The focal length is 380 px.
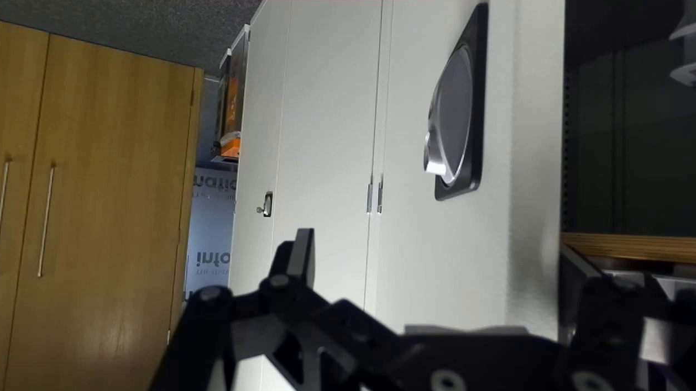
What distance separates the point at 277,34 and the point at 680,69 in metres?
1.433

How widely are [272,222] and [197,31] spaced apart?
1.498 meters

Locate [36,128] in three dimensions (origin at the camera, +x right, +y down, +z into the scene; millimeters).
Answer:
(-1915, -413, 2290)

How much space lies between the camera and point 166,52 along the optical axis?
8.283 ft

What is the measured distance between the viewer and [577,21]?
3.001ft

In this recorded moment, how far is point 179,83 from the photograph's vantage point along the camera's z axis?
8.916 feet

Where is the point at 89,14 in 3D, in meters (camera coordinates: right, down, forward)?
(-1.463, -1.025, 2.114)

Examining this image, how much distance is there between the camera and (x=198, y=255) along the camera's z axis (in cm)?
274.5

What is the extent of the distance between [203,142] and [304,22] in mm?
1769

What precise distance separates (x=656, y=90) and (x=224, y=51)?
2.294m

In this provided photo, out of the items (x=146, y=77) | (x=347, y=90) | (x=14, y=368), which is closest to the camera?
(x=347, y=90)

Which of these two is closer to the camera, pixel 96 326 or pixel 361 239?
pixel 361 239

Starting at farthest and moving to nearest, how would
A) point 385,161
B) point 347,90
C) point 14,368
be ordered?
point 14,368 → point 347,90 → point 385,161

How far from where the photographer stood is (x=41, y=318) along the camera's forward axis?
2213 millimetres

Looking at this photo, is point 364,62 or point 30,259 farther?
point 30,259

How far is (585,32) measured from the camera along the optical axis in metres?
0.957

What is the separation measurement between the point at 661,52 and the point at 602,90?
0.472 ft

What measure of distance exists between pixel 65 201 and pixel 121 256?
47.3 centimetres

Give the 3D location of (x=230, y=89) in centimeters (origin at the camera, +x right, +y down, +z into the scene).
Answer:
(-71.7, -64.5, 229.0)

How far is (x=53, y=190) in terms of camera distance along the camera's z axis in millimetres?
2301

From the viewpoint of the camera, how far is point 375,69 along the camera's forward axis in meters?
0.844

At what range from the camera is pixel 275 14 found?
5.346 ft

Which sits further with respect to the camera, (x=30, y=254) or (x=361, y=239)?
(x=30, y=254)
